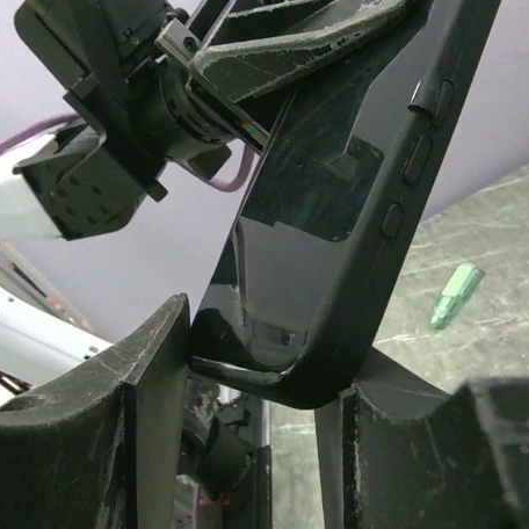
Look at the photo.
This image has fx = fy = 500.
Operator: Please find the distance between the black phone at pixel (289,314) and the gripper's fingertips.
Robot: 49 mm
